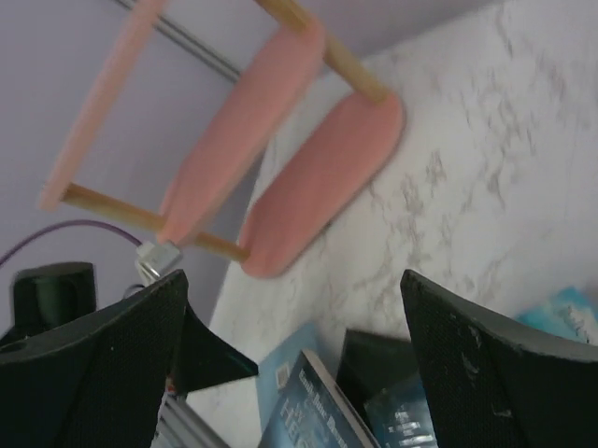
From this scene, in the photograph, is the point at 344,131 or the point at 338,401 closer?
the point at 338,401

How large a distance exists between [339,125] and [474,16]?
24.5 centimetres

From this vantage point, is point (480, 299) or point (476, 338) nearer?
point (476, 338)

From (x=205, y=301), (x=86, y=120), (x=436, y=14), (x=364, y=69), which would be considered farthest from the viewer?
(x=205, y=301)

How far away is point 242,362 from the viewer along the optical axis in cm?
37.9

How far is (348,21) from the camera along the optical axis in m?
0.62

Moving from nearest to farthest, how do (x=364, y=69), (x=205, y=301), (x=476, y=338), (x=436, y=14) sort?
(x=476, y=338), (x=364, y=69), (x=436, y=14), (x=205, y=301)

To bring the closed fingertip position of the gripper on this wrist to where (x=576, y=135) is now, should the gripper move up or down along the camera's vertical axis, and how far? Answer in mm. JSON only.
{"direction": "up", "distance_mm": 110}

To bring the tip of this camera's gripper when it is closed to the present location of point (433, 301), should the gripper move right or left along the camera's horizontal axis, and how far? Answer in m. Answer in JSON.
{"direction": "right", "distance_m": 0.044}

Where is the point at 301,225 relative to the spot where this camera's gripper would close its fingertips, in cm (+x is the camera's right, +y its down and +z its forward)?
(0.9, -2.0, 44.6)

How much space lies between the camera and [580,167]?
35.1 centimetres

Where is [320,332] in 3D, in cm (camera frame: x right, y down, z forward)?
(3.4, 15.4, 52.0)

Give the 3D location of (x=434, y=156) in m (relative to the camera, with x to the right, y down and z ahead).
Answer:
(0.183, -0.091, 0.483)

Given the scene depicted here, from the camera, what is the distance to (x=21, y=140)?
601mm

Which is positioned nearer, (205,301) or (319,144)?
(319,144)

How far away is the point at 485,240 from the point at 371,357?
18.4 cm

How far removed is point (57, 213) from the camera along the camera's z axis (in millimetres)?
636

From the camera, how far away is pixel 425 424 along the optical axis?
31.9 centimetres

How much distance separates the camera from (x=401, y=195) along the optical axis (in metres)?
0.50

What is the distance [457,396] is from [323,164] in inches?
20.97

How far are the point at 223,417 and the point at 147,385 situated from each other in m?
0.58

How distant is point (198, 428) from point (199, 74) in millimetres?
718

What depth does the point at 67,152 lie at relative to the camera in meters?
0.38

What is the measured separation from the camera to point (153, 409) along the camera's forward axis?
0.11 m

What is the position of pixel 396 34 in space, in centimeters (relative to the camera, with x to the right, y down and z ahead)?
(16.8, -32.3, 61.3)

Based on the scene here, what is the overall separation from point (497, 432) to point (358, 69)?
19.95 inches

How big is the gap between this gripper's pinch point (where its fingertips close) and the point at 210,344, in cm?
25.7
